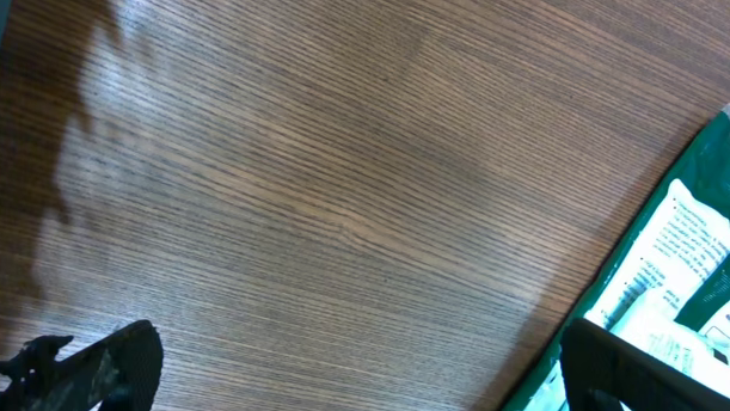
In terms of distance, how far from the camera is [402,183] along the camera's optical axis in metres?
0.176

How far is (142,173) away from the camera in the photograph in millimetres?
155

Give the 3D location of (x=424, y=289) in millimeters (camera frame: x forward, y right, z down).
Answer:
(186, 29, 40)

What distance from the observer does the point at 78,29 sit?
0.469ft

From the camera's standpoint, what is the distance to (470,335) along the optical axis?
0.195 meters

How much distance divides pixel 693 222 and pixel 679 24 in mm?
101

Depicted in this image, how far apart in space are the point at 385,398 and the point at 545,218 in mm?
120

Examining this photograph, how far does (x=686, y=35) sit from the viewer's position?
194 mm

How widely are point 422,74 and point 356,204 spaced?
0.212ft

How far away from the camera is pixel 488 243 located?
0.189 m

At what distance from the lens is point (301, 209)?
169 millimetres

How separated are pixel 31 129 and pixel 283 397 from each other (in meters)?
0.152

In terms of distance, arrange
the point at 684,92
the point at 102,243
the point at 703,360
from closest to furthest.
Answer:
1. the point at 102,243
2. the point at 703,360
3. the point at 684,92

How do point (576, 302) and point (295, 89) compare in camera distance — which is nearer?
point (295, 89)

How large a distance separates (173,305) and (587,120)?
211 millimetres

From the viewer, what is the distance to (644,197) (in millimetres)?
204

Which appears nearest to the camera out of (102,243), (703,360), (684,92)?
(102,243)

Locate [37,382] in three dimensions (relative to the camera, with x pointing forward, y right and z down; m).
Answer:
(0.064, -0.055, 0.030)

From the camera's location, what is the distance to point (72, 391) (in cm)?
6.7

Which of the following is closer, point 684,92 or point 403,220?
point 403,220

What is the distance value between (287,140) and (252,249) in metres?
0.049

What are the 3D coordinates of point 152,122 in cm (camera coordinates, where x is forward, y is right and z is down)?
(15.3, -8.4, -3.3)

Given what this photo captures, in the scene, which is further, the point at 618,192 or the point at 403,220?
the point at 618,192
